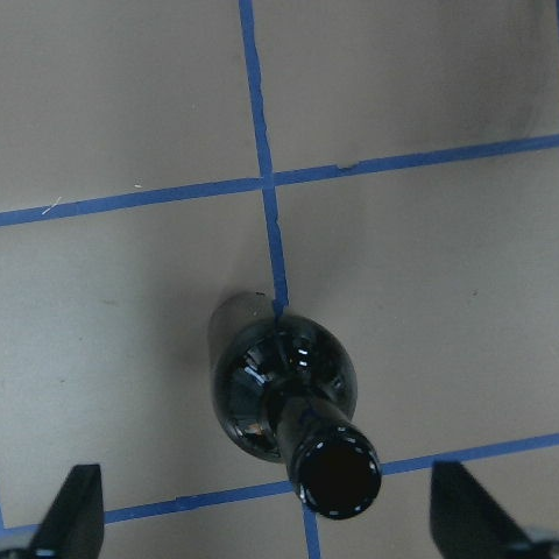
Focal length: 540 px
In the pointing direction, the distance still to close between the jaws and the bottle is 0.08 m.
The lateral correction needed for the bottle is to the right.
